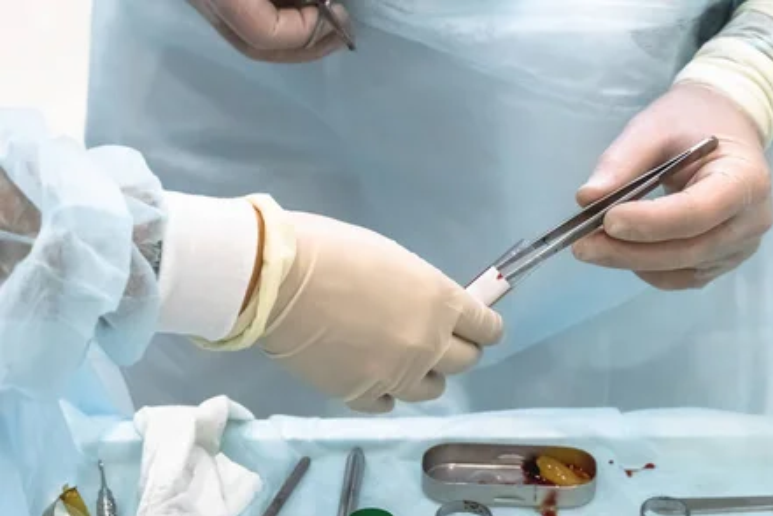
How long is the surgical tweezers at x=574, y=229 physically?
15.6 centimetres

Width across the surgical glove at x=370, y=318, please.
8.2 centimetres

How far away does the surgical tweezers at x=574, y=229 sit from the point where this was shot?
105.3 centimetres

